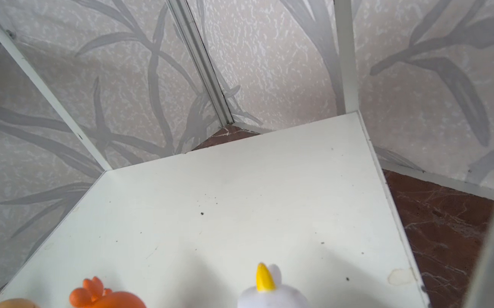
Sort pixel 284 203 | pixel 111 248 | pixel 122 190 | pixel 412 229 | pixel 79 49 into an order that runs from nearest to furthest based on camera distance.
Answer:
pixel 284 203 → pixel 111 248 → pixel 122 190 → pixel 412 229 → pixel 79 49

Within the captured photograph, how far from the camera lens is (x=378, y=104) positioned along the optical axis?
395 millimetres

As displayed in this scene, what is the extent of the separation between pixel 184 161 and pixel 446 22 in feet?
1.049

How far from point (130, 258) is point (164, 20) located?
602mm

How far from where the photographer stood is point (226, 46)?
2.032 feet

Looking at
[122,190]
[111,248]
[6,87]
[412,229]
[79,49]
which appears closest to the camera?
[111,248]

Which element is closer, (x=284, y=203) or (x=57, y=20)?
(x=284, y=203)

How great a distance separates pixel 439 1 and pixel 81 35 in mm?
615

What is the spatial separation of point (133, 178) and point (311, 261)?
0.724ft

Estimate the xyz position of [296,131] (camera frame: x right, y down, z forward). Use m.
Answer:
(0.047, -0.018, 0.239)

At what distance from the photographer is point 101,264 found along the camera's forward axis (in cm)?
18.9

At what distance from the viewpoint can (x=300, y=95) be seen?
1.697 feet

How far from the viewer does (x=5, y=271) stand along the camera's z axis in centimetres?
56.3

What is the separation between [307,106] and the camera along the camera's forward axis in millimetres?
518

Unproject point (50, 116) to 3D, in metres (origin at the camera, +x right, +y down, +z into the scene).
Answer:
(-0.396, -0.067, 0.566)

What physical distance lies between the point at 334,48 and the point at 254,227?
342 mm

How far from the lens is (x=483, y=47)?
0.268 m

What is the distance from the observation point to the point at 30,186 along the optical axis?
0.565 m

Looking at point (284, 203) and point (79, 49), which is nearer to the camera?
point (284, 203)

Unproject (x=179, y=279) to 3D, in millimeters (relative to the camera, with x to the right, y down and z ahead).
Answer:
(-41, 71, 152)

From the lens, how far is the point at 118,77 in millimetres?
622

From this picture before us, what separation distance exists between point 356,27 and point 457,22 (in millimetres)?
121
